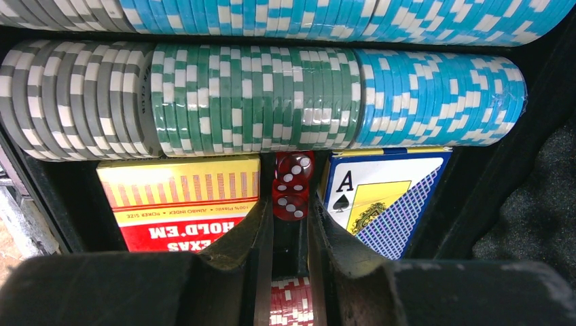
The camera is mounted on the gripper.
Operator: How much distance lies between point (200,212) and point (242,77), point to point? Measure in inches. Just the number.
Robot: 2.9
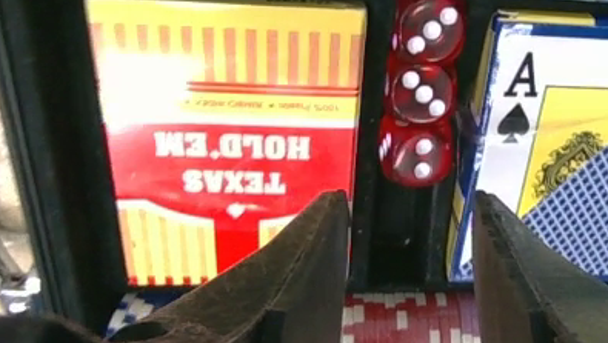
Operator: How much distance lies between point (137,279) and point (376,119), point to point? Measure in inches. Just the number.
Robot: 3.4
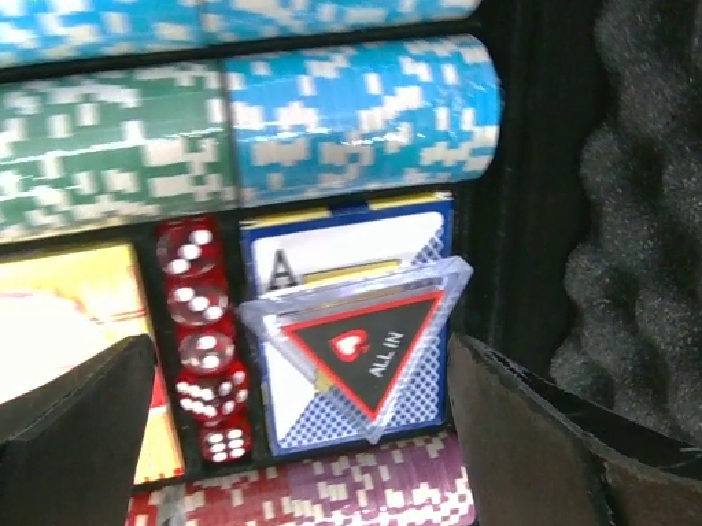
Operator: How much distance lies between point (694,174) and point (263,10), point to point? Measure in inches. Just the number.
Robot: 4.2
